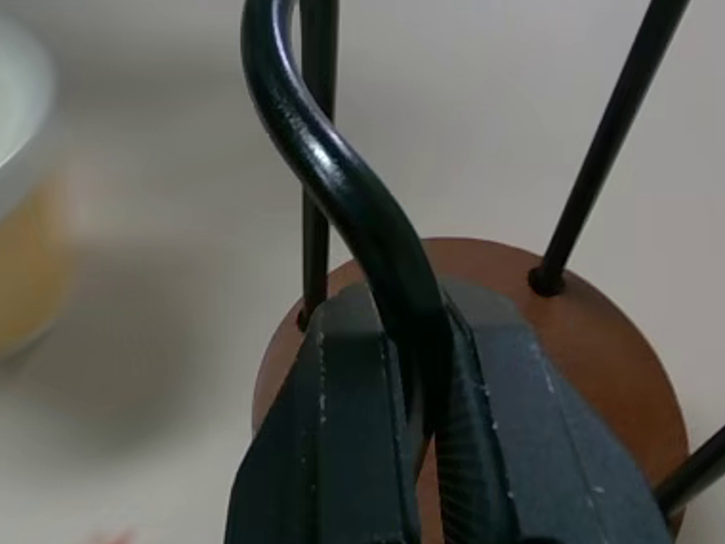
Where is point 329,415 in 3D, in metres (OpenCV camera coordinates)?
(-0.003, 0.013, 0.067)

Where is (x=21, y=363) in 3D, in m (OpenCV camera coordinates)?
(-0.105, 0.028, 0.227)

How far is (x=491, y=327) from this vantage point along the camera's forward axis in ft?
0.26

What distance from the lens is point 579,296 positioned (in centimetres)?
16.1

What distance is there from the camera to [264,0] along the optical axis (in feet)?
0.25

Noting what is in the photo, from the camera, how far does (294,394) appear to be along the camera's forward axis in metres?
0.07

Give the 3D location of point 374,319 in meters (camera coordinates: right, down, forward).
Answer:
(0.001, 0.005, 0.079)

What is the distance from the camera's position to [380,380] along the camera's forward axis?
0.232 feet

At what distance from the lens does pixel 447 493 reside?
7.7cm

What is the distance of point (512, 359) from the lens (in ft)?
0.24

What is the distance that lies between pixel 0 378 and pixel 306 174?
0.19 m

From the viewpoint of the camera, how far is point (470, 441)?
0.07m

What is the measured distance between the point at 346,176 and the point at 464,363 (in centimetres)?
2.1

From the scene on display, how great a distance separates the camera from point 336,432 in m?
0.07
